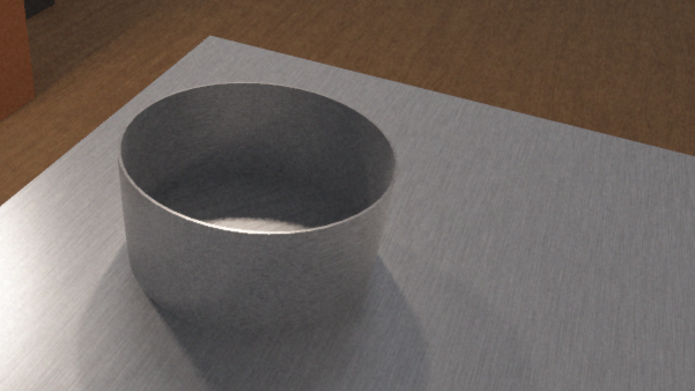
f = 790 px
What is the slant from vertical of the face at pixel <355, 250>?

2 deg

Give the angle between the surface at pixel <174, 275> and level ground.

87 deg

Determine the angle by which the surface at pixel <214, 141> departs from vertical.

3 deg

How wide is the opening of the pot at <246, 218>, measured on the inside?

24.3 cm

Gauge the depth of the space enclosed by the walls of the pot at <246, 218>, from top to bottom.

10.8 cm

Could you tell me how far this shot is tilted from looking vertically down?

55 deg

